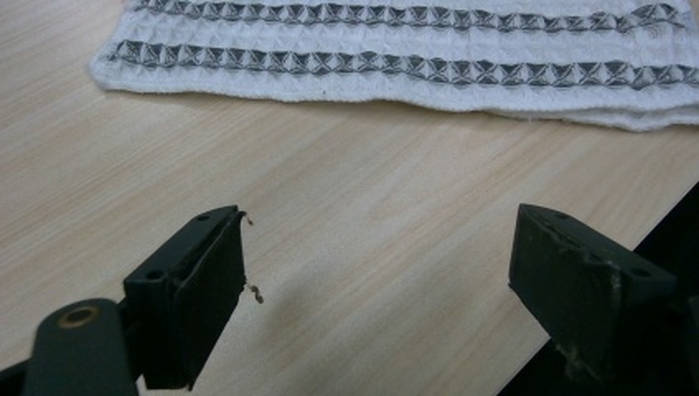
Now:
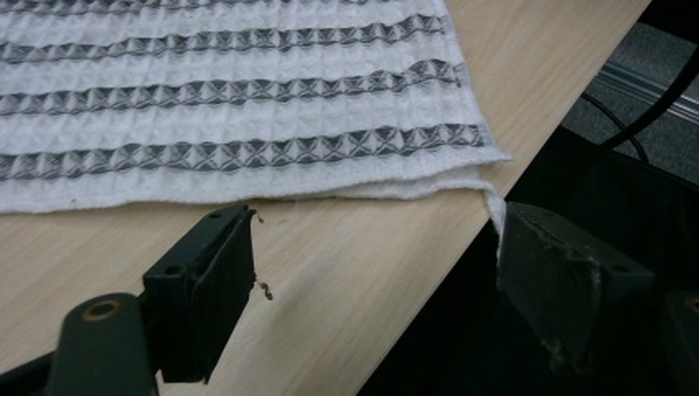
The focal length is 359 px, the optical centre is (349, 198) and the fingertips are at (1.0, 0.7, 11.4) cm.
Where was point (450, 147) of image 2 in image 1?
[686, 85]
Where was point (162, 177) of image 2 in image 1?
[403, 81]
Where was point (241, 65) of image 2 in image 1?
out of view
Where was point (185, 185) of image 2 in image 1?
[423, 91]
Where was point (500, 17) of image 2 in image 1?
out of view
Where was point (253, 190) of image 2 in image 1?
[488, 102]
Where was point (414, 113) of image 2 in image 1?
[642, 52]
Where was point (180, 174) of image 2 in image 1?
[417, 81]
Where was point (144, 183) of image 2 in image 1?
[386, 85]
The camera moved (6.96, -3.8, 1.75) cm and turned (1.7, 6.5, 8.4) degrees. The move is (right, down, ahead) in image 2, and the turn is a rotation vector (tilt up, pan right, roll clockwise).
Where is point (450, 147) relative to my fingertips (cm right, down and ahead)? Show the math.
Match in image 1: (686, 85)
Lens distortion: small
Corrected for the turn = (686, 85) rotated by (-1.7, -6.5, -8.4) degrees = (597, 66)
Shift in x = 597 - 450 = 147 px
Pixels from centre = 597 - 349 = 248 px
Depth = (focal length × move right - pixels from centre × move ahead) / shift = (359 × 6.96 - 248 × 1.75) / 147 = (2498.64 - 434) / 147 = 2064.64 / 147 = 14.0 cm
Right of the camera = (x - centre x) × depth / focal length = (450 - 349) × 14.0 / 359 = 3.9 cm
Down from the camera = (y - centre y) × depth / focal length = (147 - 198) × 14.0 / 359 = -2.0 cm
Offset = (right, down, depth) - fingertips = (3.9, -2.0, 14.0) - (1.0, 0.7, 11.4) = (2.9, -2.7, 2.6) cm
Would the fingertips close on that exact spot? no
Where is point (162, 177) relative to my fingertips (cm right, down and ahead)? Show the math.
Match in image 1: (403, 81)
Lens distortion: small
Corrected for the turn = (403, 81) rotated by (-1.7, -6.5, -8.4) degrees = (345, 90)
Shift in x = 345 - 162 = 183 px
Pixels from centre = 345 - 349 = -4 px
Depth = (focal length × move right - pixels from centre × move ahead) / shift = (359 × 6.96 - (-4) × 1.75) / 183 = (2498.64 - (-7)) / 183 = 2505.64 / 183 = 13.7 cm
Right of the camera = (x - centre x) × depth / focal length = (162 - 349) × 13.7 / 359 = -7.1 cm
Down from the camera = (y - centre y) × depth / focal length = (177 - 198) × 13.7 / 359 = -0.8 cm
Offset = (right, down, depth) - fingertips = (-7.1, -0.8, 13.7) - (1.0, 0.7, 11.4) = (-8.1, -1.5, 2.3) cm
Would the fingertips close on that exact spot? no
